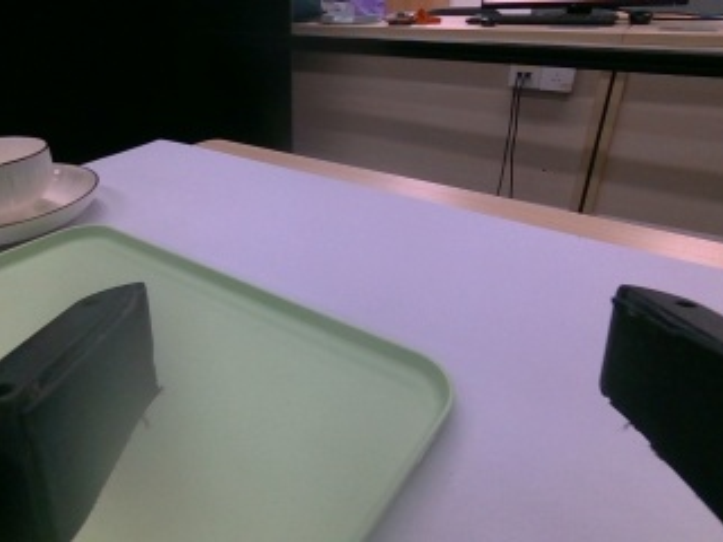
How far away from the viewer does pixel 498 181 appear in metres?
1.57

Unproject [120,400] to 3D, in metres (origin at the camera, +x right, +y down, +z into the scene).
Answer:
(-0.039, 0.021, 0.078)

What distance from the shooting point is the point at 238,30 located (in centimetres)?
111.7

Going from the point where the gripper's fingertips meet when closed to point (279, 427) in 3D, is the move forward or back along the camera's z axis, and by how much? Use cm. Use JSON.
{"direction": "forward", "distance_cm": 13.7}

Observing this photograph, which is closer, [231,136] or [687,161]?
[231,136]

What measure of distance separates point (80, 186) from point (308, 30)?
103.4cm

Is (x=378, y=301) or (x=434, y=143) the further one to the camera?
(x=434, y=143)

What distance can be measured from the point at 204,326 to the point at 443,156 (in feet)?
4.64

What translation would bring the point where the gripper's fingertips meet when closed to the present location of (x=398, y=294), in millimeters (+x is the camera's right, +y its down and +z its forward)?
(25, 11, 246)

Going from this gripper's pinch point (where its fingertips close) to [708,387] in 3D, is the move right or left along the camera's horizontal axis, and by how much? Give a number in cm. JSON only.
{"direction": "right", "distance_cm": 4.2}

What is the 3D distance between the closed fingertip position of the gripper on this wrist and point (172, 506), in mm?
163

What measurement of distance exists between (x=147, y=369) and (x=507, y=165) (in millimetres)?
1569

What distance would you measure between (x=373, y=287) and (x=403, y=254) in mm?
58

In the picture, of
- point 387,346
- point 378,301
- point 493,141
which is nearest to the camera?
point 387,346

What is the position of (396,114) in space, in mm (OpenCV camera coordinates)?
(115, -521, 1637)

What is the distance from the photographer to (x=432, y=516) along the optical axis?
0.21 meters

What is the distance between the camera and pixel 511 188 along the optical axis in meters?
1.57

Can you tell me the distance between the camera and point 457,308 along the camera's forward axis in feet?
1.13

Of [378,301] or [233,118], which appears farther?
[233,118]

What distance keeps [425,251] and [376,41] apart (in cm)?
99.9

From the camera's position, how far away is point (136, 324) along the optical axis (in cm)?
8.2

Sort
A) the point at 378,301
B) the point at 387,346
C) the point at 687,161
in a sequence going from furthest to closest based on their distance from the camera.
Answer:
the point at 687,161 > the point at 378,301 > the point at 387,346

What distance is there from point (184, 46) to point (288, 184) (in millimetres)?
643

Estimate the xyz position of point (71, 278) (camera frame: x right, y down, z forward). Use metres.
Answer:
(-0.228, 0.006, 0.372)

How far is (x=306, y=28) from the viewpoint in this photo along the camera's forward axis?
4.411 feet

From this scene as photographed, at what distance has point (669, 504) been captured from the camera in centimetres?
22.0

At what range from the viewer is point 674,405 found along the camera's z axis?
6.9cm
